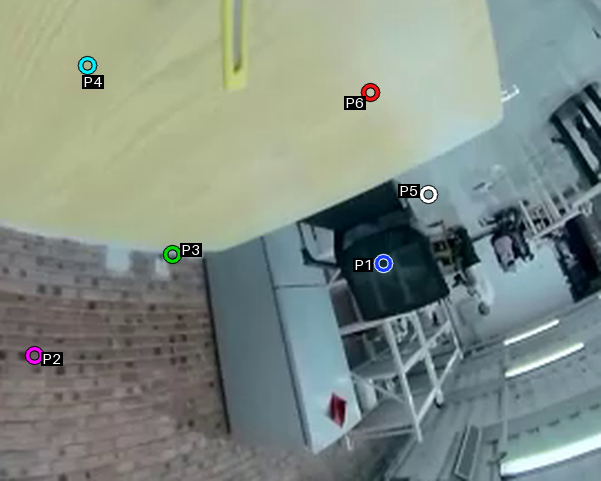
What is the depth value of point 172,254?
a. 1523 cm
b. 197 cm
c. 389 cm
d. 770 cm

b

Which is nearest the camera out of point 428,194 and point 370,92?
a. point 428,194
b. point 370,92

b

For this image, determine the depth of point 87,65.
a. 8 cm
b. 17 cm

b

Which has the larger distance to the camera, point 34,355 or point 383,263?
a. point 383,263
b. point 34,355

a

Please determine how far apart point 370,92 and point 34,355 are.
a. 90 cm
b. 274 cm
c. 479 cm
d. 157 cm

d

